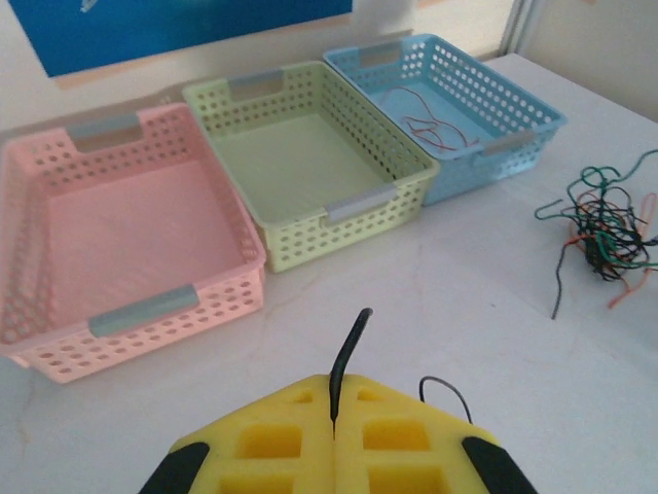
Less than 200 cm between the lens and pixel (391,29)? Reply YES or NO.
YES.
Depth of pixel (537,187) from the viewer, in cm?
I'd estimate 53.7 cm.
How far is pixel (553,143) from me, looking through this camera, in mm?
It's about 606 mm away.
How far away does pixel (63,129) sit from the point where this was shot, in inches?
Its depth is about 18.1 in.
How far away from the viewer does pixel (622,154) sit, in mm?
590 mm.
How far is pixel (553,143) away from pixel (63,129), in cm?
It's about 66.2 cm.
